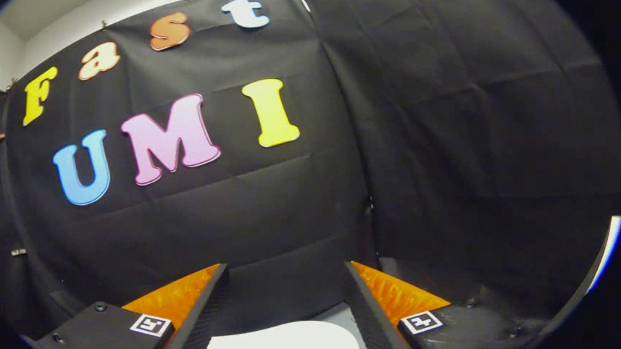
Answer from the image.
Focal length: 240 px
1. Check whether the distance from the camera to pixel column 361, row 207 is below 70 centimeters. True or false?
False
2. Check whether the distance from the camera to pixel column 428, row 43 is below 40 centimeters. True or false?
False
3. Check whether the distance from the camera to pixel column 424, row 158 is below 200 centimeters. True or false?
True
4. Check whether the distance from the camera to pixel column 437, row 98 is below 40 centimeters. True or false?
False
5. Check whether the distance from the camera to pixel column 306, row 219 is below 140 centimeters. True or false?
True
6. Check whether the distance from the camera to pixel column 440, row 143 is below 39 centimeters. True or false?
False
